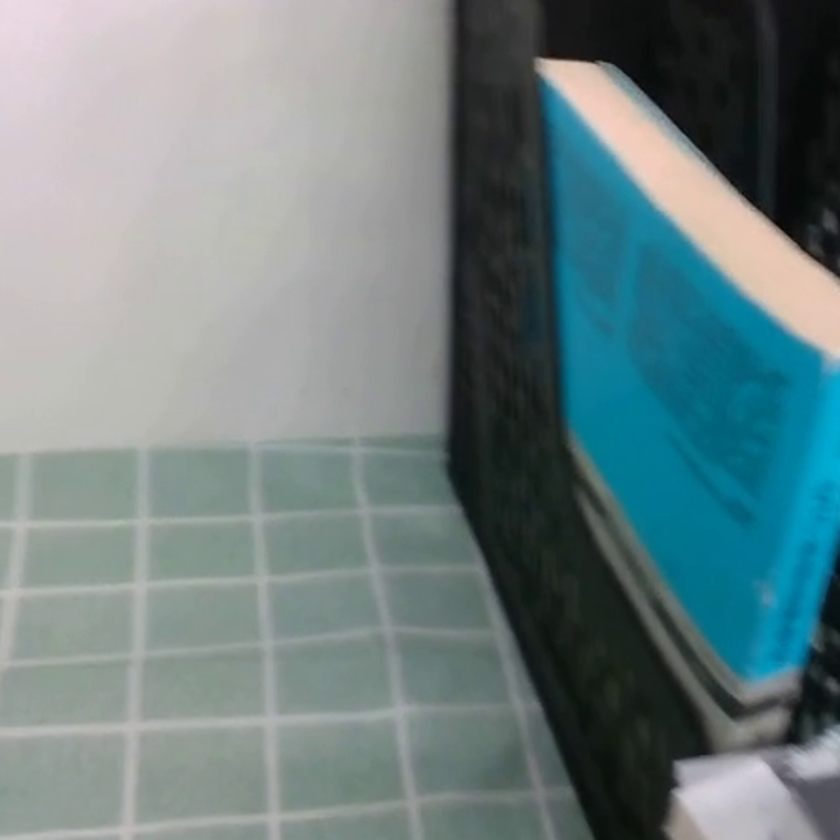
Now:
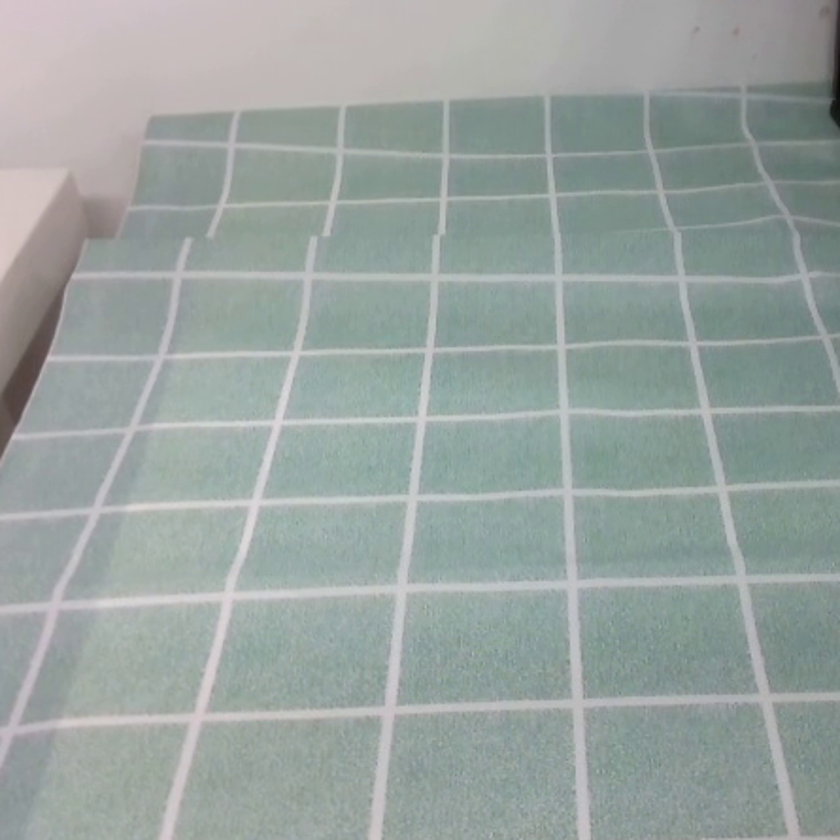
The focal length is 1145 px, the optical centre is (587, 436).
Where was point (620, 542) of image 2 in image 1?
out of view
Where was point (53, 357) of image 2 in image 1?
out of view
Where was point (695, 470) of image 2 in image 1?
out of view
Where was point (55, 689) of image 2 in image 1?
out of view
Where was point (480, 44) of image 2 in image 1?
[66, 399]
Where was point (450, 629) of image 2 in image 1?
out of view
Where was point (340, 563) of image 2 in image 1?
out of view
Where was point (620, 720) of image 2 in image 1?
out of view
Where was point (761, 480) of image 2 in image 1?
out of view
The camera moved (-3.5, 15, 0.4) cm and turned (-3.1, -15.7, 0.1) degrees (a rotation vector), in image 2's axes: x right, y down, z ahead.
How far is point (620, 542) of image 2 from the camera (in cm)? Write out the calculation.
In image 1: out of view, so can't triangulate
Depth by eye ≈ 35.7 cm
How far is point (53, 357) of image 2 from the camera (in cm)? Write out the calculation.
In image 1: out of view, so can't triangulate
Depth by eye ≈ 43.5 cm
